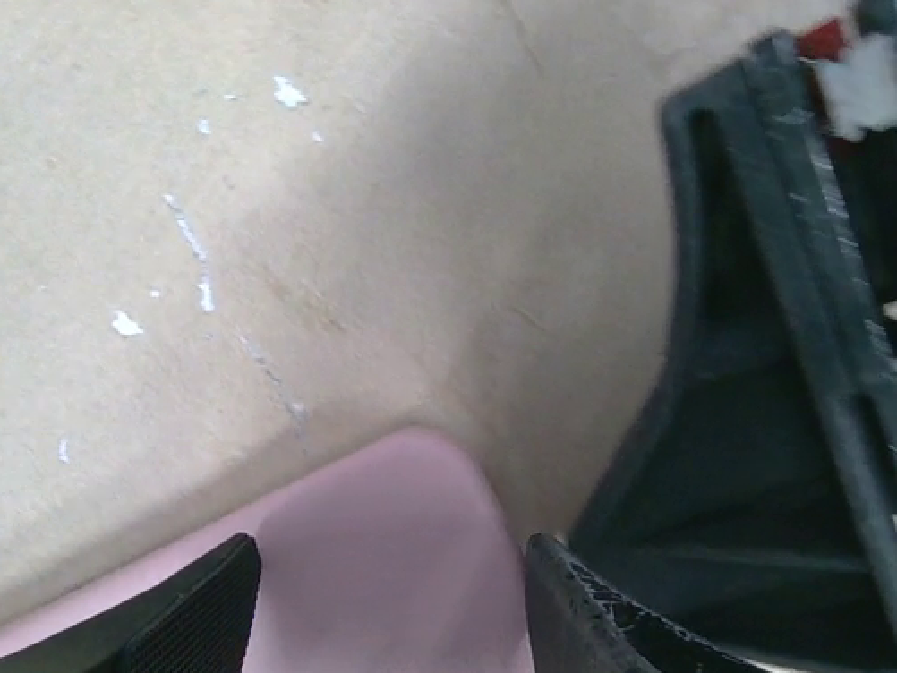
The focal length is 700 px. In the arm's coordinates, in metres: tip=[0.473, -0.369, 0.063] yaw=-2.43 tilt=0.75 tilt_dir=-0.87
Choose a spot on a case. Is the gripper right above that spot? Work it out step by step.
Case: at (369, 625)
Where the gripper would land: (392, 542)
Offset right in the picture ≈ -0.004 m
Offset up in the picture ≈ -0.019 m
Picture right, in the arm's axes = (cos(yaw), sin(yaw)) = (cos(-2.43), sin(-2.43)) = (-0.757, -0.653)
Picture up, in the arm's axes = (-sin(yaw), cos(yaw)) = (0.653, -0.757)
Move = offset right × picture right + offset up × picture up = -0.004 × (-0.757, -0.653) + (-0.019) × (0.653, -0.757) = (-0.009, 0.017) m
Goal = tip + move = (0.473, -0.369) + (-0.009, 0.017) = (0.464, -0.352) m
Distance to move = √((-0.009)² + 0.017²) = 0.019 m
Lined up (within 0.02 m)? 0.019 < 0.02, so yes
